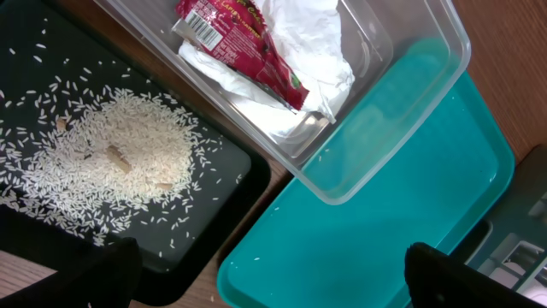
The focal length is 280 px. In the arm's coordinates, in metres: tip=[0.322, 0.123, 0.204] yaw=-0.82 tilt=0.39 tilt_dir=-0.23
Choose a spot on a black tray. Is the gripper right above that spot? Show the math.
Black tray: pixel (35, 240)
Where the gripper would land: (209, 140)
Gap right in the picture ~ -0.163 m
Gap up in the picture ~ -0.086 m
Picture right, in the arm's axes = (cos(yaw), sin(yaw)) = (cos(-0.82), sin(-0.82)) = (0.682, -0.731)
Picture up, in the arm's axes = (-sin(yaw), cos(yaw)) = (0.731, 0.682)
Move = gap right * picture right + gap up * picture up = -0.163 * (0.682, -0.731) + (-0.086) * (0.731, 0.682) = (-0.174, 0.061) m
New position = tip + move = (0.322, 0.123) + (-0.174, 0.061) = (0.148, 0.184) m
Distance to move = sqrt((-0.174)**2 + 0.061**2) = 0.184 m
Lined up (within 0.02 m)? 0.184 >= 0.02, so no
